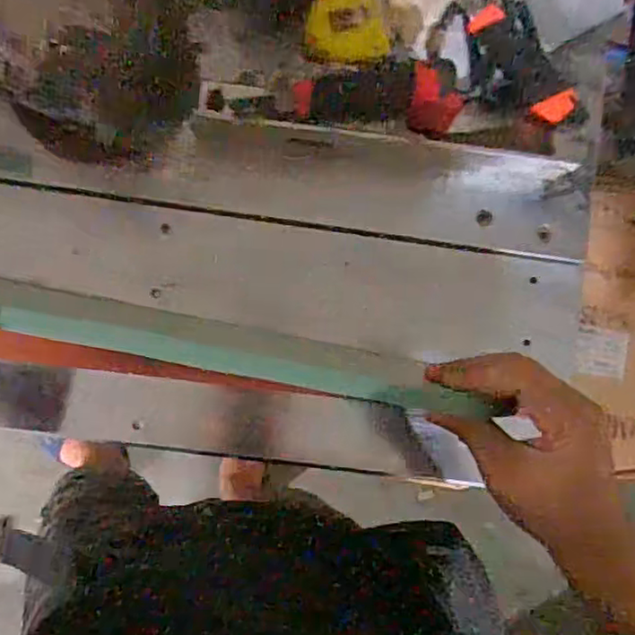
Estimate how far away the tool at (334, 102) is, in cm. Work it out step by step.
Edges: (205, 85), (464, 109)
Physical span across the view ~ 22.9 cm
Span in the image = sqrt((464 - 205)**2 + (109 - 85)**2) = 260 px
Focal length ~ 630 px
Depth = focal length * physical span / span in the image = 630 * 22.9 / 260 = 55.5 cm
